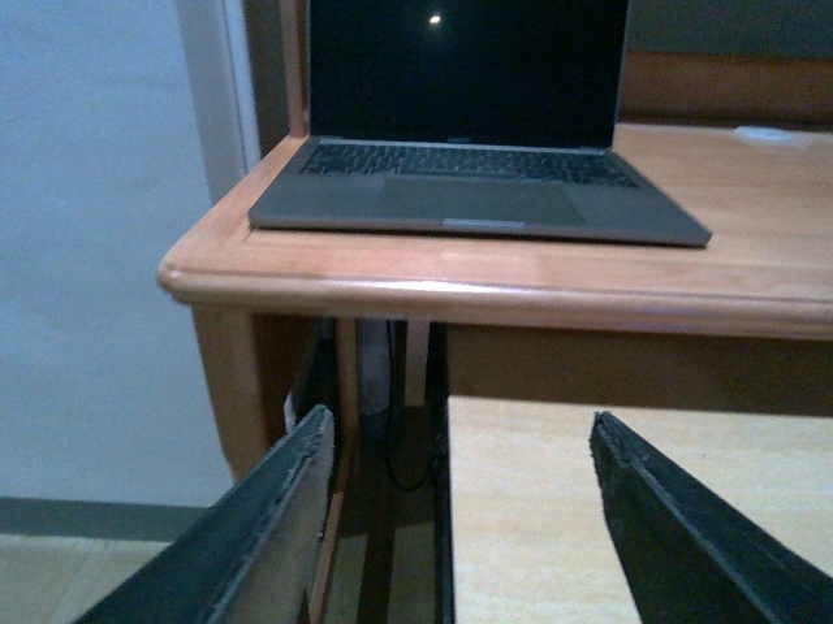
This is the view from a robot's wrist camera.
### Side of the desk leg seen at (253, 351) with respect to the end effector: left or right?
Left.

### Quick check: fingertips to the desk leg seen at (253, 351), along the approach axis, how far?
Approx. 20.1 cm.

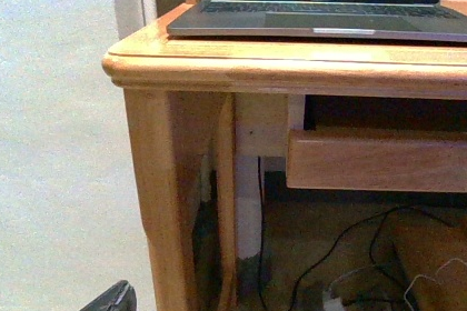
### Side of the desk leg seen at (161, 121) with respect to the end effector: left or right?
Left.

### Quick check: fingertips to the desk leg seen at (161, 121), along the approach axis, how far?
Approx. 27.6 cm.

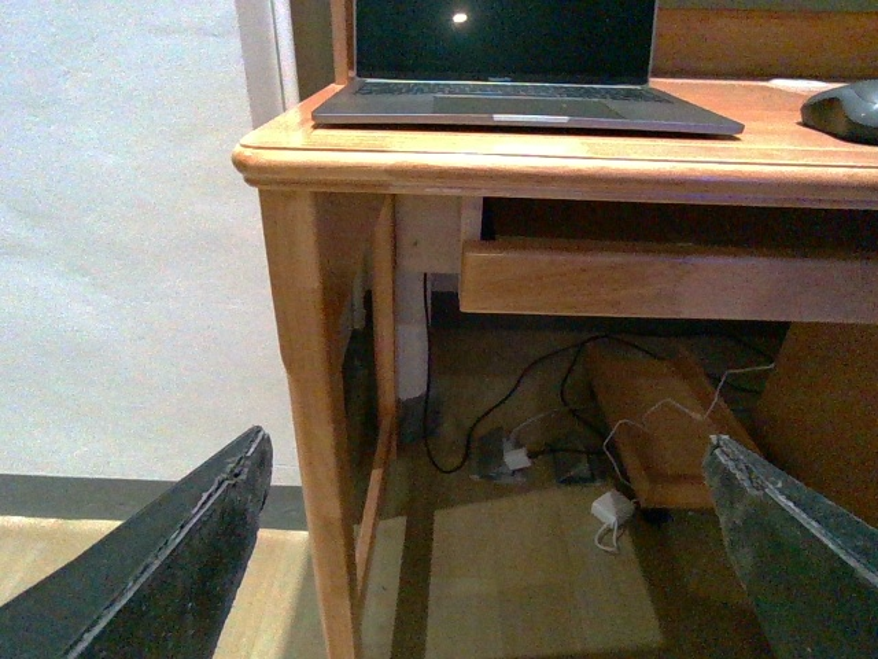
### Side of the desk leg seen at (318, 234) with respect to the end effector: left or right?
Left.

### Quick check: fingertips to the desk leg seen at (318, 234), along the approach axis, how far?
Approx. 28.3 cm.

